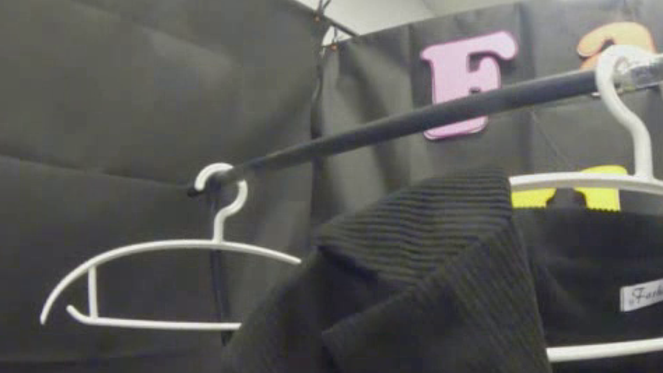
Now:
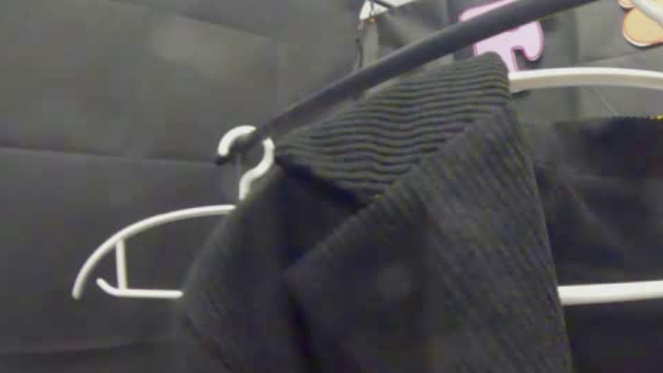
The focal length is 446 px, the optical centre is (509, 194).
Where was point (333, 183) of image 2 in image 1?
[372, 273]
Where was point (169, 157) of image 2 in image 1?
[128, 174]
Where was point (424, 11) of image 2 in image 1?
[386, 43]
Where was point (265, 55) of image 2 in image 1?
[228, 76]
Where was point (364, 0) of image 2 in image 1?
[328, 26]
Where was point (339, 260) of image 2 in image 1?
[377, 336]
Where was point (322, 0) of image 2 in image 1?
[288, 23]
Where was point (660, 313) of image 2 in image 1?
[612, 367]
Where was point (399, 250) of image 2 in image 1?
[425, 327]
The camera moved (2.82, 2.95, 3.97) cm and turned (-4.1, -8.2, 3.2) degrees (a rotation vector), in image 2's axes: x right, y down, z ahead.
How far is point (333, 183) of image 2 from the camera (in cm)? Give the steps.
Same point in image 1: (372, 273)
Lens distortion: too large to triangulate
Depth ~ 13.4 cm
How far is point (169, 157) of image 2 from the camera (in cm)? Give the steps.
Same point in image 1: (128, 174)
Lens distortion: too large to triangulate
Depth ~ 71.2 cm
